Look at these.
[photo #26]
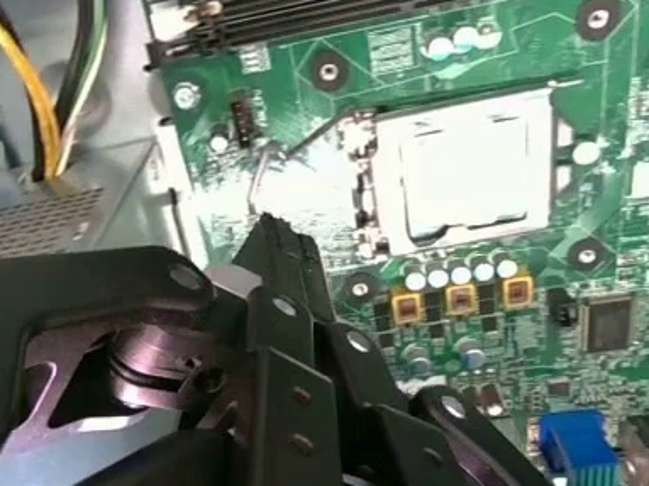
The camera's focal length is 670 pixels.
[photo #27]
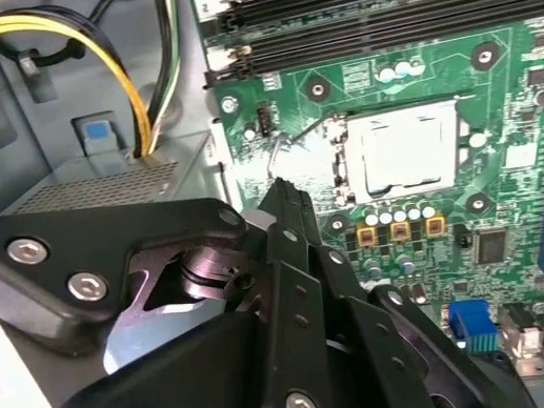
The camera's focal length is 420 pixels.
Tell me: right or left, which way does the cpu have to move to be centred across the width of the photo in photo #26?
left
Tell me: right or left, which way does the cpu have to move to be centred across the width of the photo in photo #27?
left
